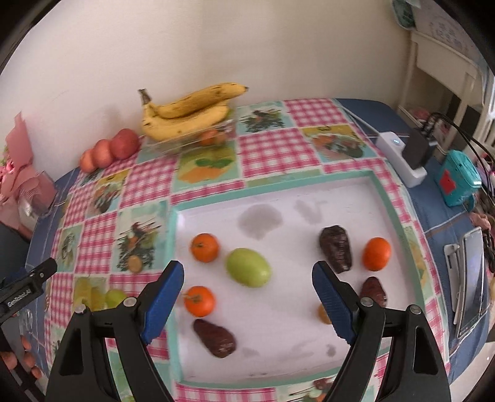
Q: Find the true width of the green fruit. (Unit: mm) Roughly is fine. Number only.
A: 52
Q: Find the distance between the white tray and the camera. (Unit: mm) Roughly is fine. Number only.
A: 254
